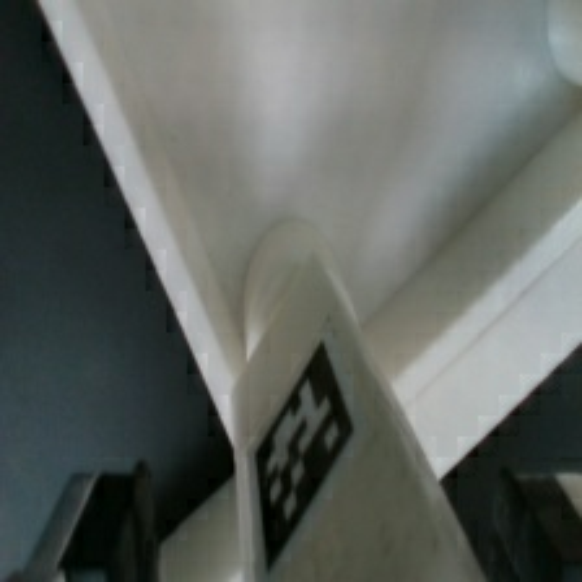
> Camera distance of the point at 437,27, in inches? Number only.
5.1
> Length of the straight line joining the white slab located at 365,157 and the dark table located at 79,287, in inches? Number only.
3.7
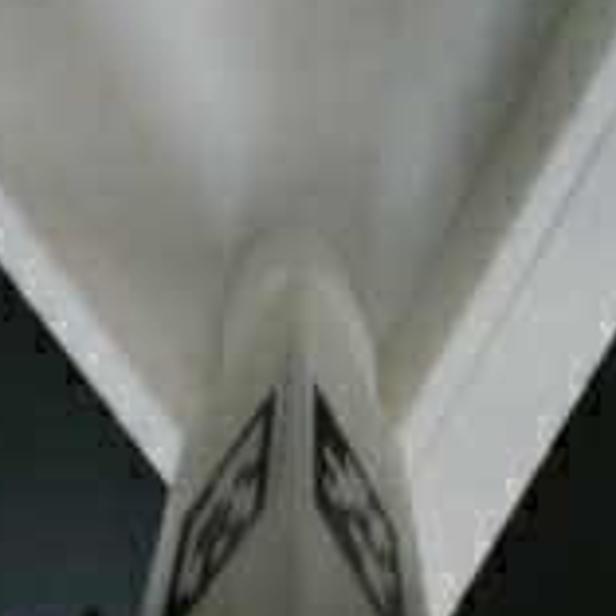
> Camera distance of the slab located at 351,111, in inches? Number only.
5.8
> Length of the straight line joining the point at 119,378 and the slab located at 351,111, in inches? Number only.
2.5
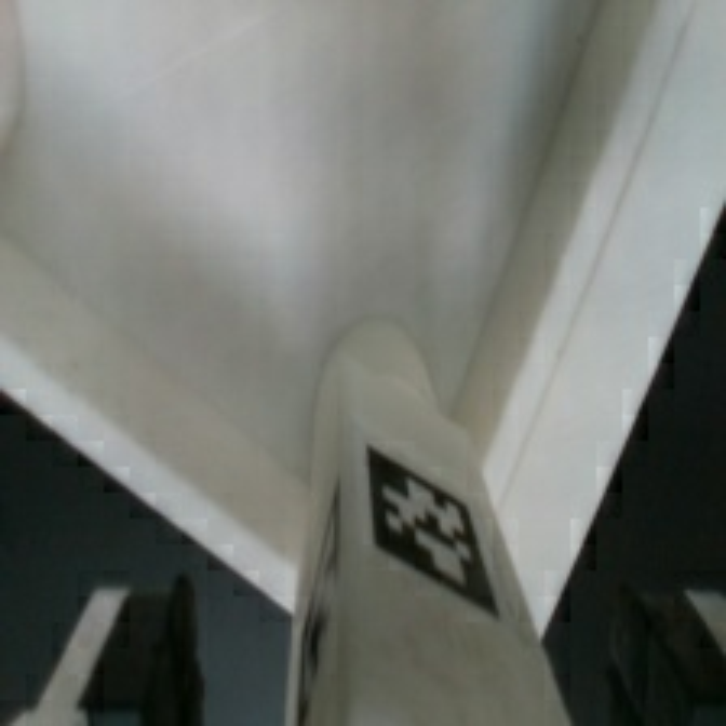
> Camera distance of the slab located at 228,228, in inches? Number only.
5.2
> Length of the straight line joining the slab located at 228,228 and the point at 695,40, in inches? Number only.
4.2
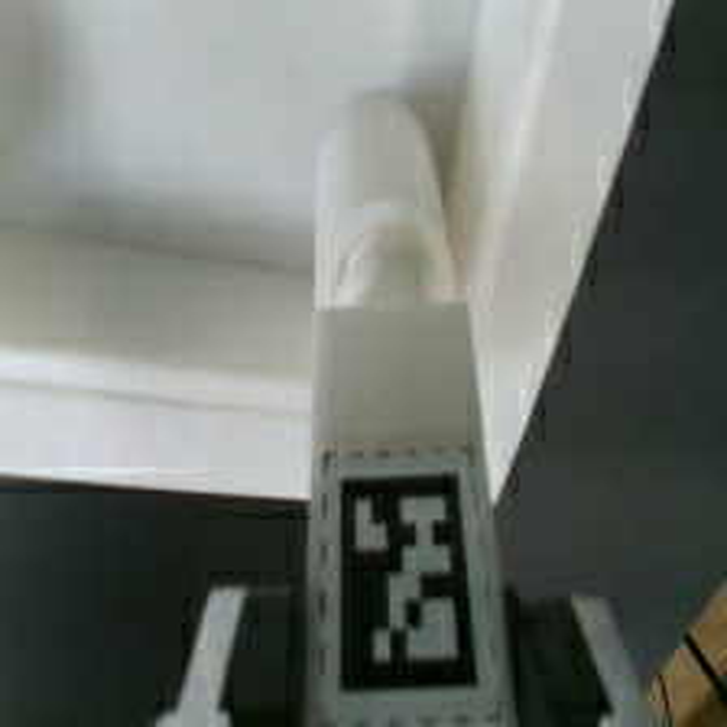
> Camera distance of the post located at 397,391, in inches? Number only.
3.2
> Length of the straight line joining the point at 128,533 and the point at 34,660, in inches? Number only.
3.1
